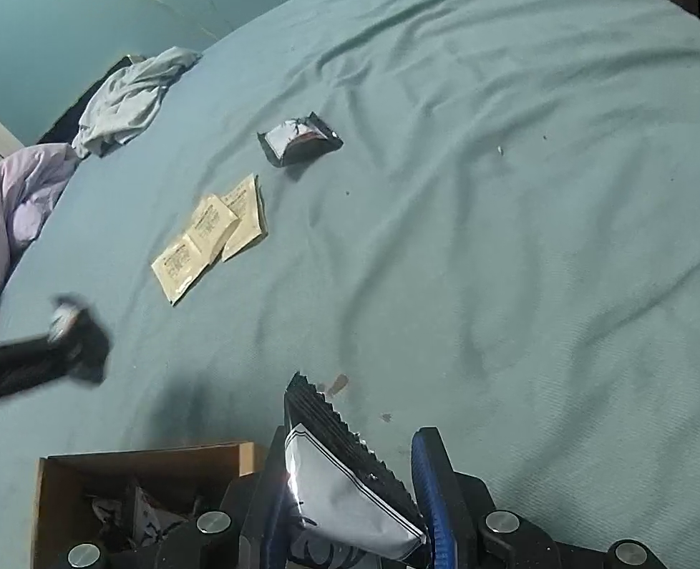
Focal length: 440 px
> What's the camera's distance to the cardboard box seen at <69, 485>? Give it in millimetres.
220 millimetres
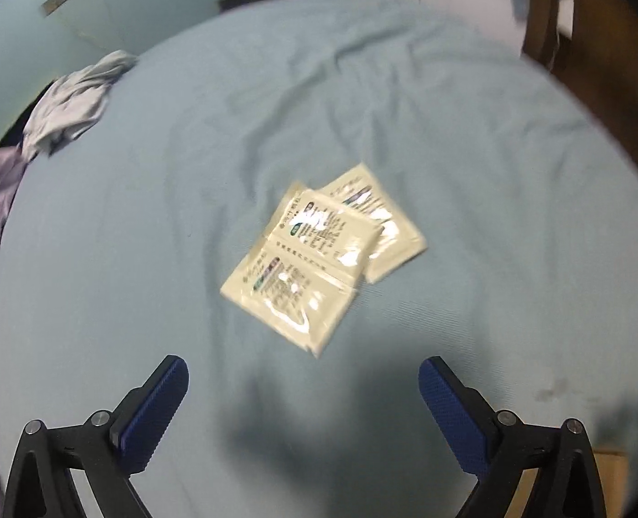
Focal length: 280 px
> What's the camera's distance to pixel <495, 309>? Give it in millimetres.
165 millimetres
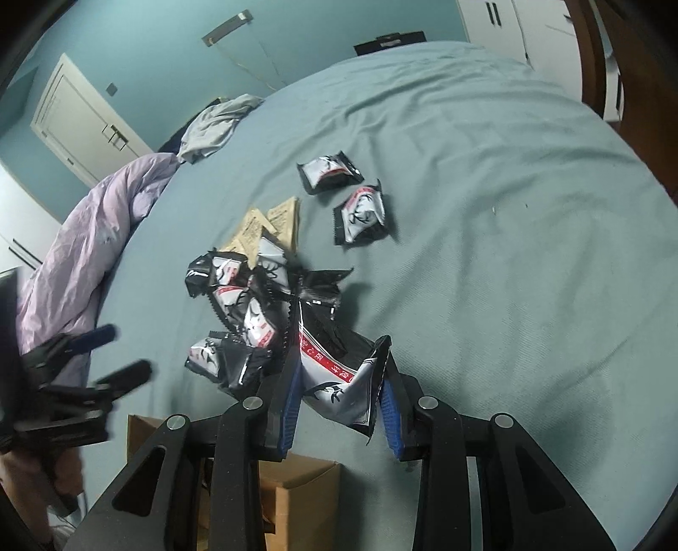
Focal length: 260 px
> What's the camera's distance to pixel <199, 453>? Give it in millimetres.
61 millimetres
